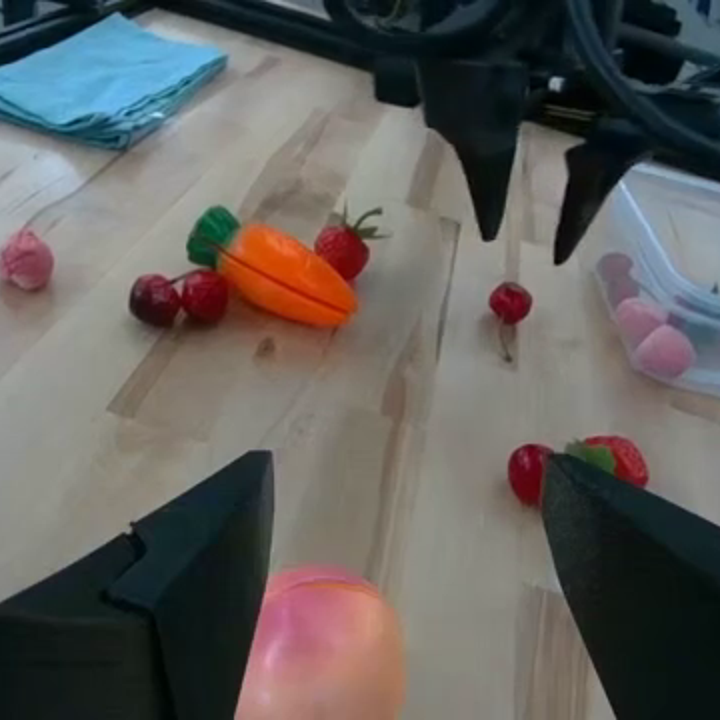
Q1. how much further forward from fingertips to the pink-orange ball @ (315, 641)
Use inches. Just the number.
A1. 2.0

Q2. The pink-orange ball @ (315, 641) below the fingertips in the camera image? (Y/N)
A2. Y.

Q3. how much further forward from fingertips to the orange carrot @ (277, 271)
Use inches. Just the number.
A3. 9.3

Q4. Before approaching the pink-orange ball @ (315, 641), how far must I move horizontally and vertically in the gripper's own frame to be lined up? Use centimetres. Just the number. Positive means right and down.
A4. -2.1, 8.2

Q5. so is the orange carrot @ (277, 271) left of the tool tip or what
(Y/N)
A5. Y.

